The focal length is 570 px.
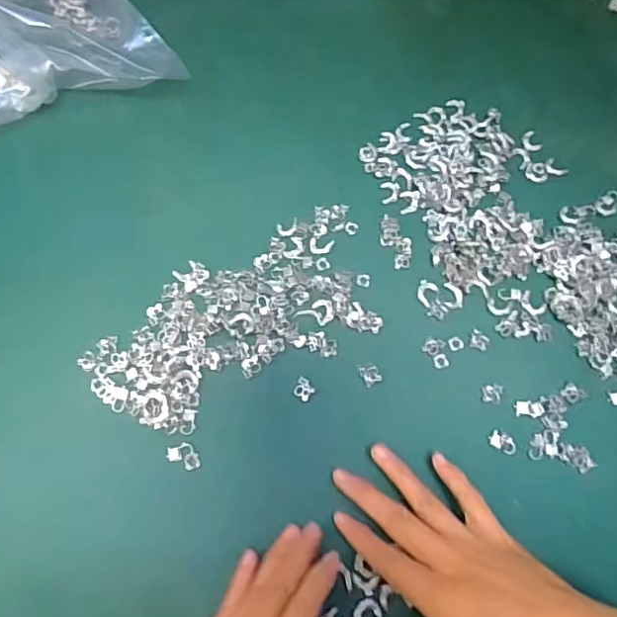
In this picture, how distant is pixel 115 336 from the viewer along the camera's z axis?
1.333 ft

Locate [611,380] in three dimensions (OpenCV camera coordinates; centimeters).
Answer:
(21.1, 4.8, 42.2)

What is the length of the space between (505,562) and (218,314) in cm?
23.1

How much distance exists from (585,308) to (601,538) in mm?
153

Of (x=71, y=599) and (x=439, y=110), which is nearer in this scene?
(x=71, y=599)

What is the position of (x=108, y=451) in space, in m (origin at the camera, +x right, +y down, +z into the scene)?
(-0.133, 0.093, 0.381)

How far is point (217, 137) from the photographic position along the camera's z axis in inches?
18.64

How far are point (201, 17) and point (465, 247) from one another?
0.322 m

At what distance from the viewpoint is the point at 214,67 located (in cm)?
49.2

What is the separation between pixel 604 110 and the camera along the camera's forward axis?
50.3 cm

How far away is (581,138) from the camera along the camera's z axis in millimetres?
492

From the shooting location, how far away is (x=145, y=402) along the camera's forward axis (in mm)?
389

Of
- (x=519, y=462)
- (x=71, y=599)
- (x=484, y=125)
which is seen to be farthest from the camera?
(x=484, y=125)

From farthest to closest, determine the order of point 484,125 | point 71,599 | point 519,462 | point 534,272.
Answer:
1. point 484,125
2. point 534,272
3. point 519,462
4. point 71,599

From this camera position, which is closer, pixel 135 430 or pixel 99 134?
pixel 135 430

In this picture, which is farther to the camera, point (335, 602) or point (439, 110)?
point (439, 110)

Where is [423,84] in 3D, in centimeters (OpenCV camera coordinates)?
(10.3, -20.2, 50.3)

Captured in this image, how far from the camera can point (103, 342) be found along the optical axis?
0.403m

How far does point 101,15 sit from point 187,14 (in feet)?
0.266

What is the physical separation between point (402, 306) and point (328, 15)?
0.959ft

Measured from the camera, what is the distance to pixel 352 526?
368 millimetres

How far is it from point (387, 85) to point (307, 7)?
0.116m

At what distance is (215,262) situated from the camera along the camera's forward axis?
1.421 ft
